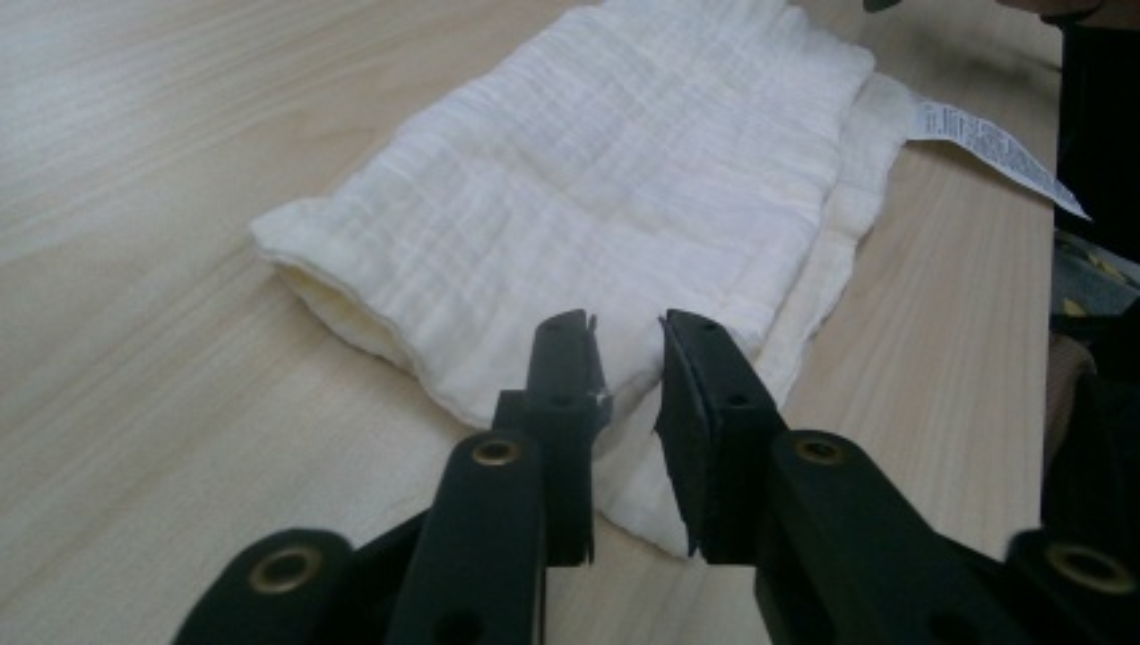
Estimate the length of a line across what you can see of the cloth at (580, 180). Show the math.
Real span ≈ 14.3 cm
Edge pixels: (453, 95), (811, 334)
Span in pixels = √((811 − 453)² + (334 − 95)²) = 430 px
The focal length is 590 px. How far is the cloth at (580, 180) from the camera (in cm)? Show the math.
Distance from the camera = focal length × real span ÷ span in pixels = 590 × 14.3 ÷ 430 = 19.6 cm
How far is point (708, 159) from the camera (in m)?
0.214
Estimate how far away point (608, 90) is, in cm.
22.2
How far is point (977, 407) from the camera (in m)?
0.190
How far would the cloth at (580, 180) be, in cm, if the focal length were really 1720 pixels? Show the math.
Distance from the camera = focal length × real span ÷ span in pixels = 1720 × 14.3 ÷ 430 = 57.2 cm
